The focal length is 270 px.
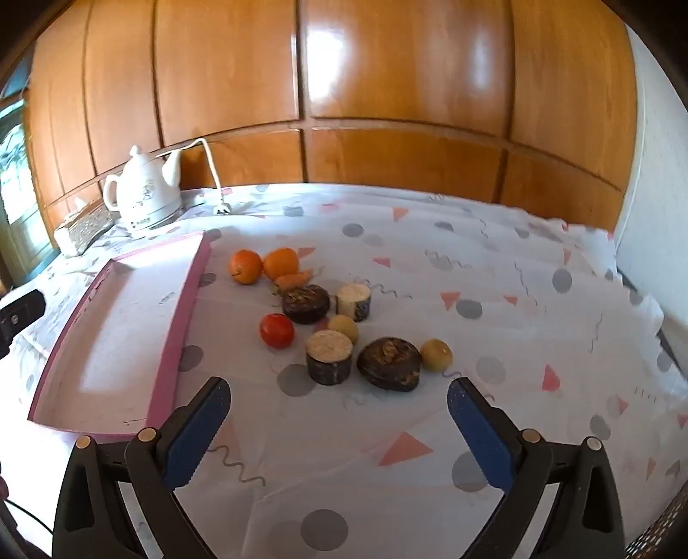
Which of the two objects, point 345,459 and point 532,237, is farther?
point 532,237

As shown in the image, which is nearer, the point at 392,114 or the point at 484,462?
the point at 484,462

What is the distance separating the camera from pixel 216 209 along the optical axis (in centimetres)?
43.0

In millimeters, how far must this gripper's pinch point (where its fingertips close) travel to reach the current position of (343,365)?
58

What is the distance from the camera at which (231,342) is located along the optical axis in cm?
22.4

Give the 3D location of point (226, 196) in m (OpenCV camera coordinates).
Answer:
(-0.239, -0.222, 0.502)

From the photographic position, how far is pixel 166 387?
161 millimetres

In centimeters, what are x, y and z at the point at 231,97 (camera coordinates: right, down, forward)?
(-21.7, -41.5, 39.1)

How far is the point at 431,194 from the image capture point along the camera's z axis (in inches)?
18.13

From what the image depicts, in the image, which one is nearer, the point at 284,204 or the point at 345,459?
the point at 345,459

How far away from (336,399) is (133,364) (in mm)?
196

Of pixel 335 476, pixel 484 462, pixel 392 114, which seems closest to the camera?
pixel 484 462

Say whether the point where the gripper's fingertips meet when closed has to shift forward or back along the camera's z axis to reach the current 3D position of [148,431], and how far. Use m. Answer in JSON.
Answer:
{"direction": "back", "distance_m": 0.068}

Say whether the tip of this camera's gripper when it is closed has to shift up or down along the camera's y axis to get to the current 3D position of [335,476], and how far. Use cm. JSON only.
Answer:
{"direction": "down", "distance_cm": 7.3}

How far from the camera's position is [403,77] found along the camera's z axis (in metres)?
0.329

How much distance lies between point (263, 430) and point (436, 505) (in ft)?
0.410

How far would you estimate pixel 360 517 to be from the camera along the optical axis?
0.378 feet

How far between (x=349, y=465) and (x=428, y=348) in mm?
105

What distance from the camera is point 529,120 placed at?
1.018 ft

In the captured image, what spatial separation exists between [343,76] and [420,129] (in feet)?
0.565

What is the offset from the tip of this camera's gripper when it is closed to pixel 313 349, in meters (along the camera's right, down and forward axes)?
(-0.019, 0.000, 0.061)

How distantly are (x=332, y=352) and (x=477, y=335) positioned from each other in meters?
0.144

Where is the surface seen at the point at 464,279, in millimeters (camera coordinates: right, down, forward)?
(155, -25, 298)

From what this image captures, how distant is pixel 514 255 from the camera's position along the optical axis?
0.293 m

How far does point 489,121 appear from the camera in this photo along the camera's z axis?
0.343 metres

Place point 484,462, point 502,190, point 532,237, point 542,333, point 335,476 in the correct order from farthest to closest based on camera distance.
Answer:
point 502,190 > point 532,237 > point 542,333 > point 335,476 > point 484,462

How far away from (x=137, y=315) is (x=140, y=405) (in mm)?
130
